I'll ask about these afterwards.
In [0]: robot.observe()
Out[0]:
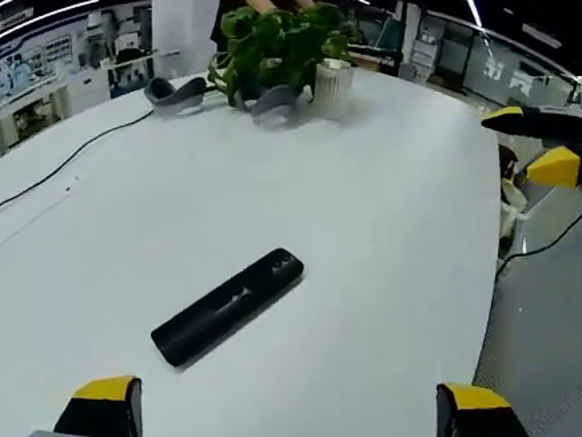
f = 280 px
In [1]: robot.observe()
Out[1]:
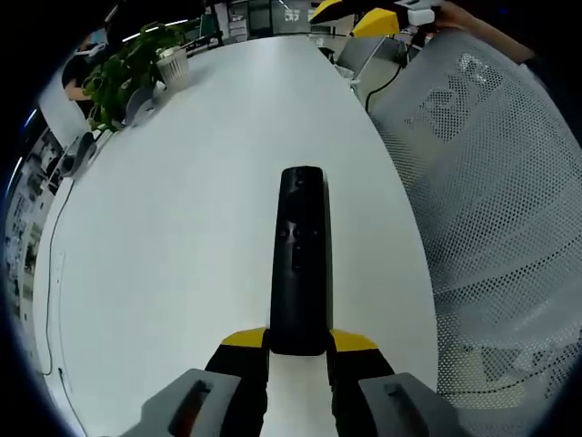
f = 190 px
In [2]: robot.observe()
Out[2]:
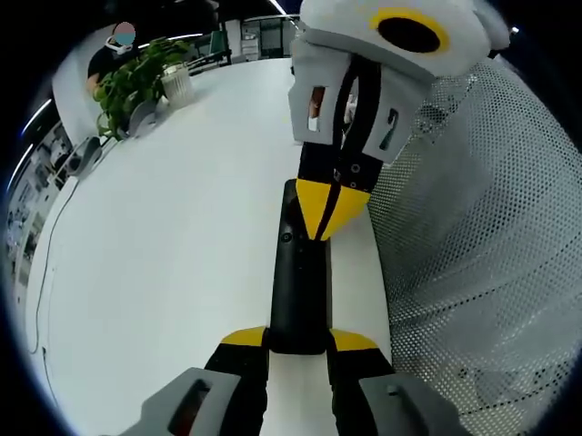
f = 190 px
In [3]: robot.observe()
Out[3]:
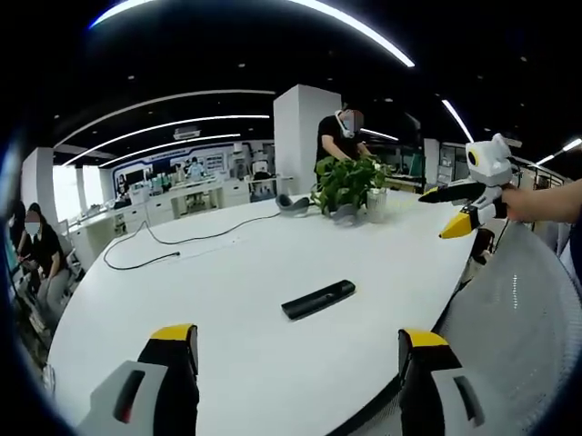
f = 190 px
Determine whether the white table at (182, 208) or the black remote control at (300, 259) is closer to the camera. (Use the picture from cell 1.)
the black remote control
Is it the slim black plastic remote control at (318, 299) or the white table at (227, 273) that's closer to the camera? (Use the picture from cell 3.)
the slim black plastic remote control
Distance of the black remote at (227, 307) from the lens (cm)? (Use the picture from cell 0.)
22.1 cm
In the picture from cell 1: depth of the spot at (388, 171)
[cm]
18.3 cm
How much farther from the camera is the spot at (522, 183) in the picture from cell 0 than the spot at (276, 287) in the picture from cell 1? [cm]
71.1 cm
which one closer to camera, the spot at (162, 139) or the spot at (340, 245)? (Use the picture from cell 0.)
the spot at (340, 245)
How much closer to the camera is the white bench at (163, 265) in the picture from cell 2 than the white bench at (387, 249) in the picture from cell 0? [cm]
15.6 cm
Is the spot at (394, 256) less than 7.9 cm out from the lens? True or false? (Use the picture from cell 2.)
false
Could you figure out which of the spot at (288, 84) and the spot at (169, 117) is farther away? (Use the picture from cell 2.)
the spot at (288, 84)
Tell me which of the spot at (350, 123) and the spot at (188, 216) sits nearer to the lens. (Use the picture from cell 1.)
the spot at (188, 216)
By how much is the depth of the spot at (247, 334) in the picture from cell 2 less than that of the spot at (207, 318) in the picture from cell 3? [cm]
21.3 cm
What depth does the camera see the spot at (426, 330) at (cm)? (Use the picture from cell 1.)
11.8 cm
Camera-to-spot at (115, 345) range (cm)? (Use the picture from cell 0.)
19.1 cm
